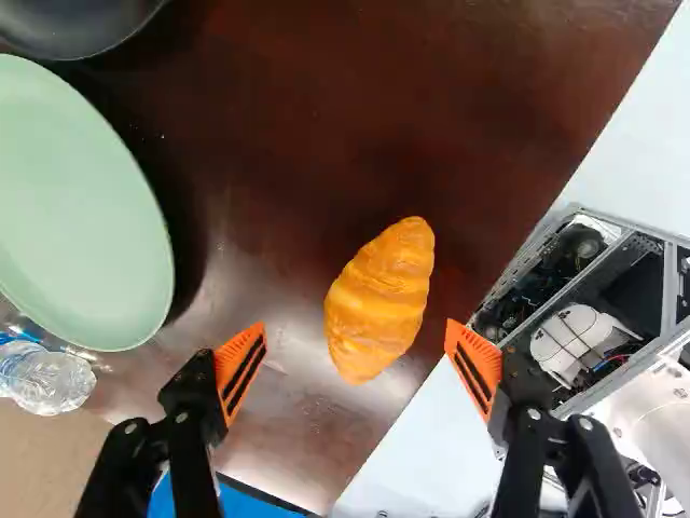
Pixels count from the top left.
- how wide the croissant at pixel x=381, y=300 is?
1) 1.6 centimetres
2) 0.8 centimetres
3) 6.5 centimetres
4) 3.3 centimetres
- 3)
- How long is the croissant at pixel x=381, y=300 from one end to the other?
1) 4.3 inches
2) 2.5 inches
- 1)
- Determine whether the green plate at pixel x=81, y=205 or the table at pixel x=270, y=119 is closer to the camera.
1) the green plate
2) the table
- 2)
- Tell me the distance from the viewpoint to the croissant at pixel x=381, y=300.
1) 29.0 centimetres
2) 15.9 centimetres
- 2)
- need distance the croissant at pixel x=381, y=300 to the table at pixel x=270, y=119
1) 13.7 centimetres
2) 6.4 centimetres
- 1)
